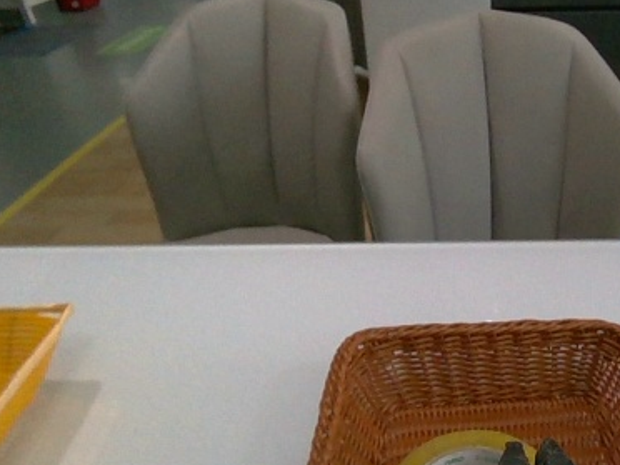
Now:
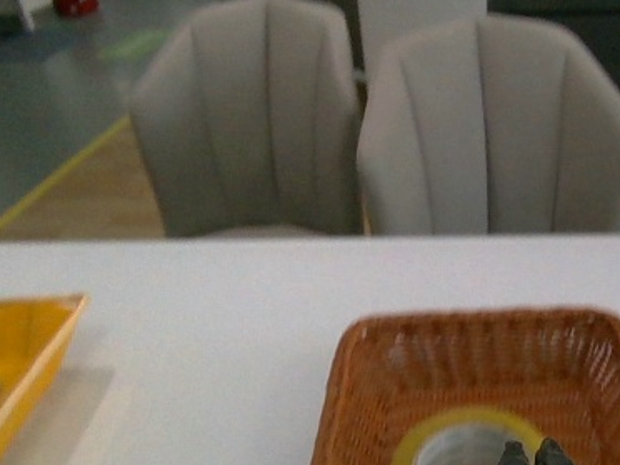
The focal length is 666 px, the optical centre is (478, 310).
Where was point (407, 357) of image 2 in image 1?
[406, 372]
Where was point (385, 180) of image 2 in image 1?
[386, 181]
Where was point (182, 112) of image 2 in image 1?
[179, 110]
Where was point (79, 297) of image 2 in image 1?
[63, 306]
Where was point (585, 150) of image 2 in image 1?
[592, 151]
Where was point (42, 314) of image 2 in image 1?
[24, 324]
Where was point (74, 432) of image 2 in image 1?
[56, 450]
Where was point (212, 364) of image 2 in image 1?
[202, 377]
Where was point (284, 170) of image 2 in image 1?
[283, 170]
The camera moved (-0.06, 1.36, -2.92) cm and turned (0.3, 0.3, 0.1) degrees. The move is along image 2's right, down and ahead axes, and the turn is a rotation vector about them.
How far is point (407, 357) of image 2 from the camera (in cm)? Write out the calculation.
Same point in image 1: (406, 372)
Lens distortion: small
Without the rotation = (406, 372) rotated by (-0.3, -0.3, -0.1) degrees = (403, 376)
Parallax in y = 376 - 357 = 19 px
Pixels from centre = 376 - 310 = 66 px
Depth = (focal length · move down - pixels from centre · move ahead) / parallax = (666 · 1.36 - 66 · (-2.92)) / 19 = (905.76 - (-192.72)) / 19 = 1098.48 / 19 = 57.8 cm
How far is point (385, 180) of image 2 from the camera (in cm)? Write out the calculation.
Same point in image 1: (386, 181)
Lens distortion: small
Without the rotation = (386, 181) rotated by (-0.3, -0.3, -0.1) degrees = (382, 185)
Parallax in y = 185 - 180 = 5 px, too small to triangulate
Estimated depth ≈ 103.6 cm
